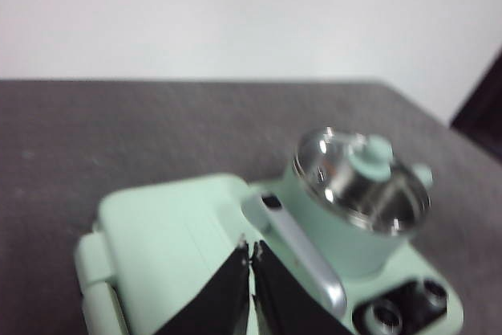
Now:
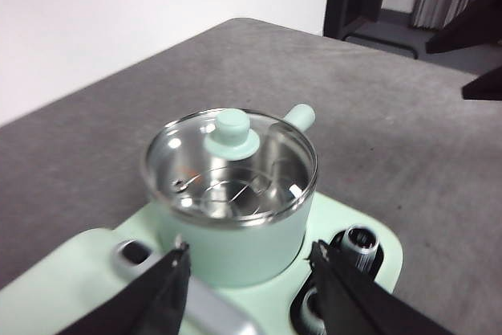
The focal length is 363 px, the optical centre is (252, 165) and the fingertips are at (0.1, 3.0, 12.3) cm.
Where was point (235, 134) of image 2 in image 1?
[378, 158]
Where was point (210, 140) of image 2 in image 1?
[353, 156]
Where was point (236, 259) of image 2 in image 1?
[331, 246]
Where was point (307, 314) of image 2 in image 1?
[371, 317]
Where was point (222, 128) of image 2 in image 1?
[370, 149]
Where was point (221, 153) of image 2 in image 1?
[359, 168]
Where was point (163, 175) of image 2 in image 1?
[307, 162]
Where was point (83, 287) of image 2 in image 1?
[221, 208]
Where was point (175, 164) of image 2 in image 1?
[320, 158]
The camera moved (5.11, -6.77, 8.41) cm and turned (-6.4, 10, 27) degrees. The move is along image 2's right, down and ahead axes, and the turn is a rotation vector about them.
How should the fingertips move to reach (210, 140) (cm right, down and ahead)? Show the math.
Same point in image 1: (353, 156)
Lens distortion: small
With the camera's turn undone = (353, 156) rotated by (6.4, -10, -27) degrees = (266, 88)
Shift in x = 266 - 210 = 56 px
Pixels from centre = 266 - 252 = 14 px
Depth = (focal length * move right - pixels from centre * move ahead) / shift = (363 * 5.11 - 14 * 8.41) / 56 = (1854.93 - 117.74) / 56 = 1737.19 / 56 = 31.0 cm
Right of the camera = (x - centre x) * depth / focal length = (210 - 252) * 31.0 / 363 = -3.6 cm
Down from the camera = (y - centre y) * depth / focal length = (140 - 165) * 31.0 / 363 = -2.1 cm
From the fingertips = (right, down, depth) - fingertips = (-3.6, -2.1, 31.0) - (0.1, 3.0, 12.3) = (-3.7, -5.1, 18.7) cm
If I closed now, would that point be between the fingertips? no
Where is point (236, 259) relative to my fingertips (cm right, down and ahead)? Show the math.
Same point in image 1: (331, 246)
Lens distortion: small
With the camera's turn undone = (331, 246) rotated by (6.4, -10, -27) degrees = (286, 176)
Shift in y = 176 - 259 = -83 px
Pixels from centre = 176 - 165 = 11 px
Depth = (focal length * move down - pixels from centre * move ahead) / shift = (363 * (-6.77) - 11 * 8.41) / (-83) = (-2457.51 - 92.51) / (-83) = -2550.02 / (-83) = 30.7 cm
Right of the camera = (x - centre x) * depth / focal length = (236 - 252) * 30.7 / 363 = -1.4 cm
Down from the camera = (y - centre y) * depth / focal length = (259 - 165) * 30.7 / 363 = 7.9 cm
From the fingertips = (right, down, depth) - fingertips = (-1.4, 7.9, 30.7) - (0.1, 3.0, 12.3) = (-1.5, 4.9, 18.4) cm
If I closed now, would that point be between the fingertips? no
